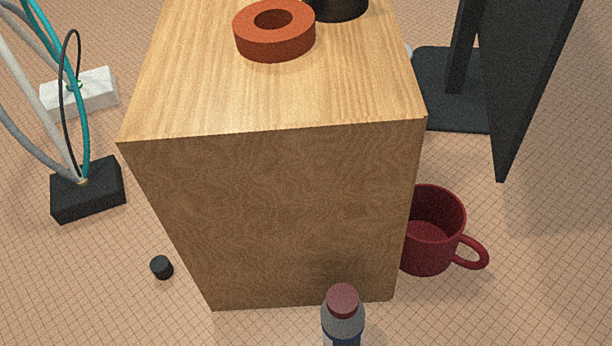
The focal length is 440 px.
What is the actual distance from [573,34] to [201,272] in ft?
2.606

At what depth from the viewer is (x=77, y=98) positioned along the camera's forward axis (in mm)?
581

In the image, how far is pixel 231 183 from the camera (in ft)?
1.099

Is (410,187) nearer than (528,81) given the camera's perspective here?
Yes

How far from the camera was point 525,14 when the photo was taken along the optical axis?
16.15 inches

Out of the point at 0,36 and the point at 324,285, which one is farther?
the point at 0,36

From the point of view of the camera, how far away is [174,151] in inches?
12.03

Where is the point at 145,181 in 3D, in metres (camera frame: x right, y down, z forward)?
(-0.123, 0.006, 0.329)

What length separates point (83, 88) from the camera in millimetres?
763

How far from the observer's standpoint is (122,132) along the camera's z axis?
303 millimetres

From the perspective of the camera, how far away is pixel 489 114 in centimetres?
51.6

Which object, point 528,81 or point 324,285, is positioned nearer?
point 528,81

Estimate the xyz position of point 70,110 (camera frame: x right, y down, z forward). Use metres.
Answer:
(-0.412, -0.110, 0.751)

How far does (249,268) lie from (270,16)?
0.793ft

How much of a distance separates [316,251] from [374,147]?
14.7cm

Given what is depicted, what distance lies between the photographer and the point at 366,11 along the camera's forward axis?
1.258 feet

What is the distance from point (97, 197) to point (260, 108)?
15.68 inches
